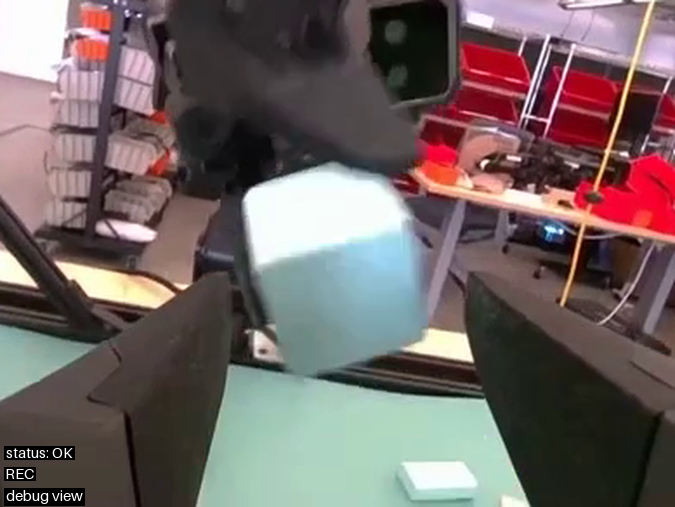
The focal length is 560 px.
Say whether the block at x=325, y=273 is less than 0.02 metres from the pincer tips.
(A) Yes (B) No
A

